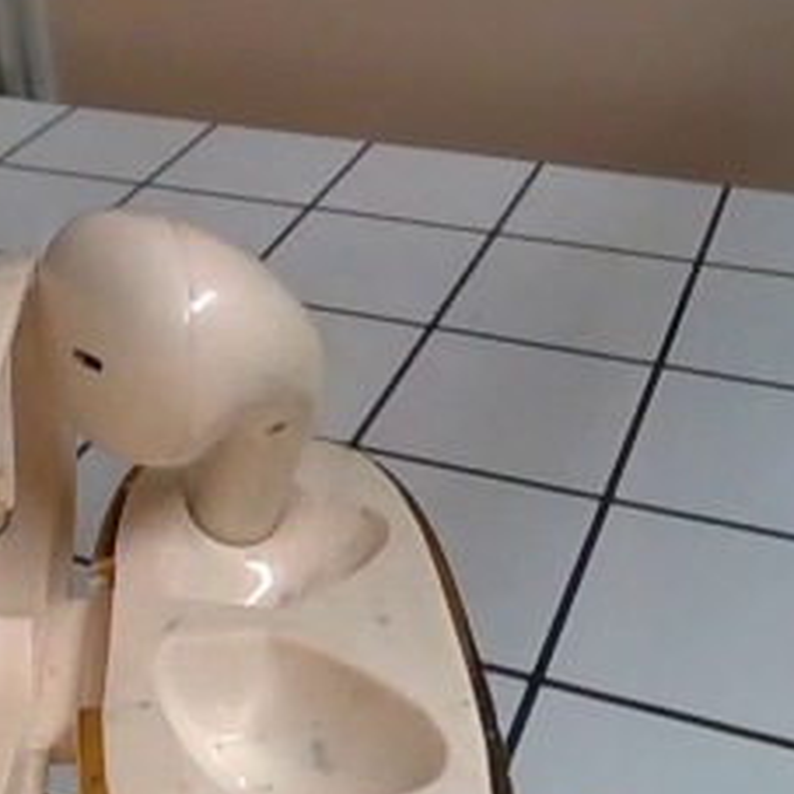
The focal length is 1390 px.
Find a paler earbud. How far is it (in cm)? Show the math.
Pixel: (180, 348)
Edges: (112, 450), (259, 263)
Size in pixels = sqrt((259 - 112)^2 + (450 - 263)^2) = 238 px
Physical size: about 1.6 cm
Depth = focal length * physical size / size in pixels = 1390 * 1.6 / 238 = 9.3 cm
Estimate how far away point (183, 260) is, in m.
0.089
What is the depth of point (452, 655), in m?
0.087
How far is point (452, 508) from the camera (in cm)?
50.9
